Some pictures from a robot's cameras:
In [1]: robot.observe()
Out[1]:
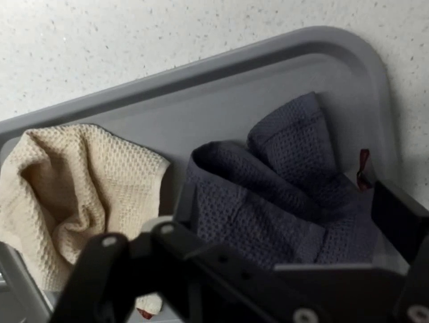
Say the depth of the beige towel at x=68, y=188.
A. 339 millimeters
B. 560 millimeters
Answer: A
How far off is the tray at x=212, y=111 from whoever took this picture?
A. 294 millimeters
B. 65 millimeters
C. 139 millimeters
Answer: A
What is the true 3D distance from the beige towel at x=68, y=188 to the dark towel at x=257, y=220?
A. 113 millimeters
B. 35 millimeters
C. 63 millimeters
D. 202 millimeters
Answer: D
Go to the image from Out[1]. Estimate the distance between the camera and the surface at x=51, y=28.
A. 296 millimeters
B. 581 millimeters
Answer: A
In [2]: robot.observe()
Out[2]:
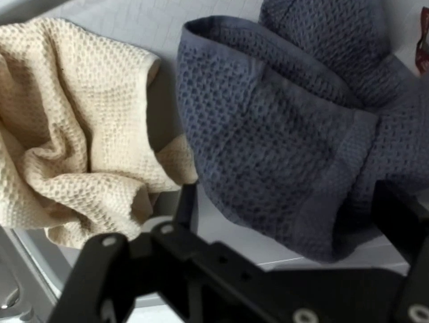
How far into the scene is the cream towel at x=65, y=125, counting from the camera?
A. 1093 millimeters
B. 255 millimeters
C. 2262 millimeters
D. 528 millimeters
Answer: B
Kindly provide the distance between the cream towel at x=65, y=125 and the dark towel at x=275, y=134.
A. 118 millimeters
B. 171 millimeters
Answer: B
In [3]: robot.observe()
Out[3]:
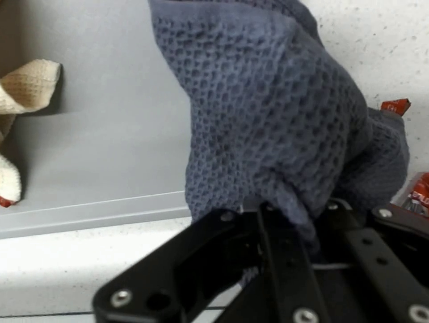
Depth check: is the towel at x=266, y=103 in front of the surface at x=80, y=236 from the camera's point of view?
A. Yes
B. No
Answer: A
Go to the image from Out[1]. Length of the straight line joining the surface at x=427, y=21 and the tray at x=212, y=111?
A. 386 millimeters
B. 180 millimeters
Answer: B
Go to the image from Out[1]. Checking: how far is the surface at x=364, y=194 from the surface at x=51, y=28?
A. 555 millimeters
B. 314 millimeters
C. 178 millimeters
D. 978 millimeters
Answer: B
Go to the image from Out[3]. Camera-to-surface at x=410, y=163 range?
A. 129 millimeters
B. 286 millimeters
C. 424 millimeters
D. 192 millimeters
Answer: B
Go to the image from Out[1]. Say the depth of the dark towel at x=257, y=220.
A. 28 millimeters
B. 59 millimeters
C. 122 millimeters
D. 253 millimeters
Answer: D
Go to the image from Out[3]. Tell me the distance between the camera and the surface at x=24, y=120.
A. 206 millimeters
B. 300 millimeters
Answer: B
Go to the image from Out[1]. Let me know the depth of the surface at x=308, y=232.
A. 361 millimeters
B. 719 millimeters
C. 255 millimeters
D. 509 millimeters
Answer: C
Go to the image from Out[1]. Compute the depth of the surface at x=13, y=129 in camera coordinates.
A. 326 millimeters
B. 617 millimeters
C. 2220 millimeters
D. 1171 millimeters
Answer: A
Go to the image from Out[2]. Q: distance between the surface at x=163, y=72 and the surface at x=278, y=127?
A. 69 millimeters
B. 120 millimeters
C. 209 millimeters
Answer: B
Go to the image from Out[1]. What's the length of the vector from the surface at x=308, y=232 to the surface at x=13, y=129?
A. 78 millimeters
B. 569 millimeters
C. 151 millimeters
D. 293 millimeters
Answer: D
